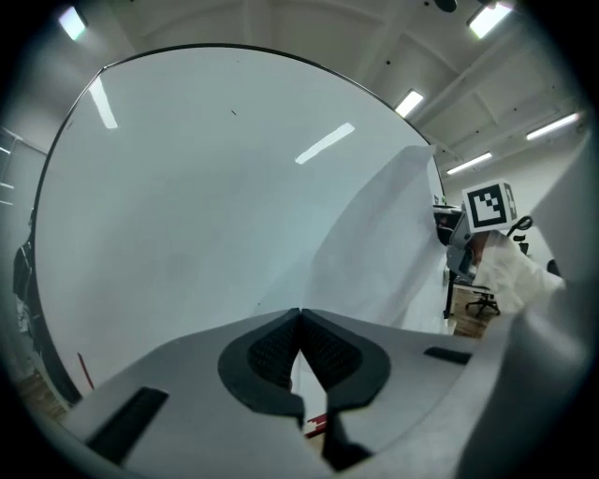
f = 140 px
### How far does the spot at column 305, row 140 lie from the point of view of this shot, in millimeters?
198 millimeters

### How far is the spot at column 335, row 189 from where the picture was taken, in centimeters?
21.1 centimeters

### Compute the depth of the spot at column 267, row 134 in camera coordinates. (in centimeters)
17.7 centimeters

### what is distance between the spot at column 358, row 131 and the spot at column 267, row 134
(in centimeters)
20.2 centimeters

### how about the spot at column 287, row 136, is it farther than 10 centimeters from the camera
yes

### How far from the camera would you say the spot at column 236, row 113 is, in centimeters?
16.1 centimeters

